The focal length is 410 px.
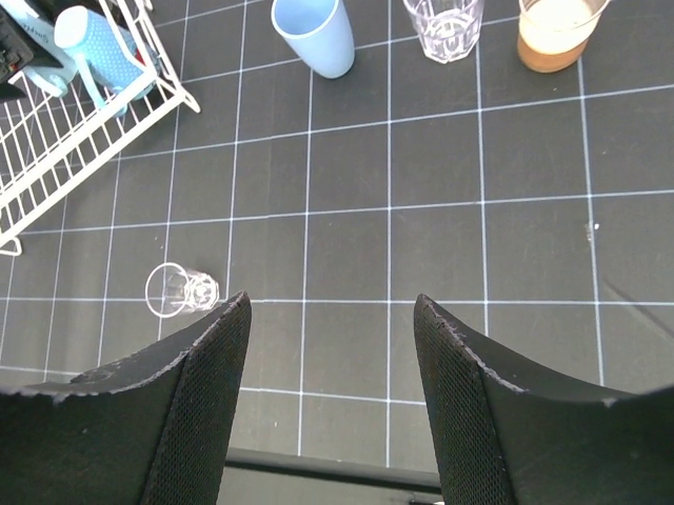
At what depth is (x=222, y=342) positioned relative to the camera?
0.113m

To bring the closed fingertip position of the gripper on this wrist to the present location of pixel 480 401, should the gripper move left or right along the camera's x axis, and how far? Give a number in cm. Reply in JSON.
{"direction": "right", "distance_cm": 3.1}

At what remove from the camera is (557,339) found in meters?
0.408

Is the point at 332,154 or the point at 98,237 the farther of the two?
the point at 98,237

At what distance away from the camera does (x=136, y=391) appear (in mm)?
66

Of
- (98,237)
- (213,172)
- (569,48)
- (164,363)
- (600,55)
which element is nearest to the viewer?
(164,363)

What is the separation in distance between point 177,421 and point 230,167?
516 mm

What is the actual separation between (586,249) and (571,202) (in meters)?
0.051

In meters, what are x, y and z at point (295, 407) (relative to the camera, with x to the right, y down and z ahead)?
(-0.051, 0.184, 0.485)

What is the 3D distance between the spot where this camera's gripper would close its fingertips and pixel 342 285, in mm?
339

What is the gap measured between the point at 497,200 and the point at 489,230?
35 mm

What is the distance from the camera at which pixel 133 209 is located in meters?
0.608

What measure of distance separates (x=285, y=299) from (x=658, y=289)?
389 millimetres

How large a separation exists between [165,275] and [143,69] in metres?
0.251

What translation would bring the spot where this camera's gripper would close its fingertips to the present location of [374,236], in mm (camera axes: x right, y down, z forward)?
(45, -37, 335)

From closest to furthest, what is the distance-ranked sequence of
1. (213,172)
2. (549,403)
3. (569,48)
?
(549,403) → (569,48) → (213,172)

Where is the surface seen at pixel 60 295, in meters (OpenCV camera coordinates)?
(-0.429, 0.067, 0.630)

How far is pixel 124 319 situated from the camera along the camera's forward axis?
0.583 m

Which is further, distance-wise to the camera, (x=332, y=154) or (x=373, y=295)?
(x=332, y=154)

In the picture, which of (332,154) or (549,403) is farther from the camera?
(332,154)

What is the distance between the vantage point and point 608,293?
40.0 cm

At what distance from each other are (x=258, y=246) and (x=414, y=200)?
20.5 cm

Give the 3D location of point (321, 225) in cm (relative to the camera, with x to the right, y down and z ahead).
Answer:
(-2.1, -3.2, 50.7)

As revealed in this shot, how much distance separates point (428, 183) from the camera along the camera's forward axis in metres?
0.473

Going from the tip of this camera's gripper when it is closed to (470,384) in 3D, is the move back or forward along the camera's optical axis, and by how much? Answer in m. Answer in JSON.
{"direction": "back", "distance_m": 0.062}

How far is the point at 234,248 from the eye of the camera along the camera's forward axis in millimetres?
542

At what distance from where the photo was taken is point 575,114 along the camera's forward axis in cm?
43.3
